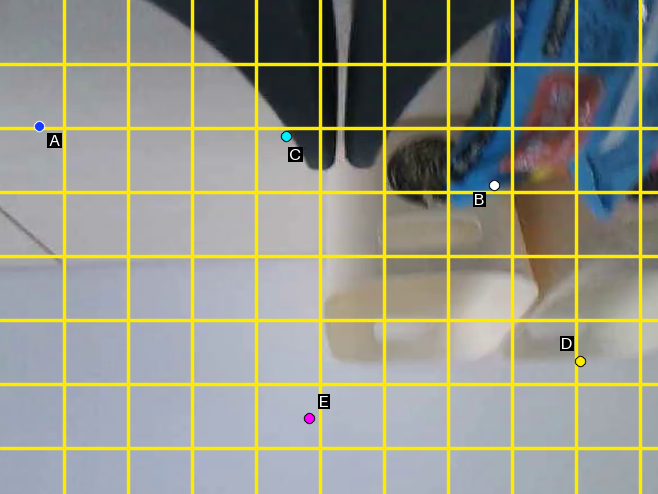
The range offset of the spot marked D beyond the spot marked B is 28.6 centimeters.
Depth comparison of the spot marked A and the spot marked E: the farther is the spot marked E.
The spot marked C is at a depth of 50.4 centimeters.
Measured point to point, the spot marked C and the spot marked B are 21.2 centimeters apart.
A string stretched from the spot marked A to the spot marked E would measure 40.2 centimeters.
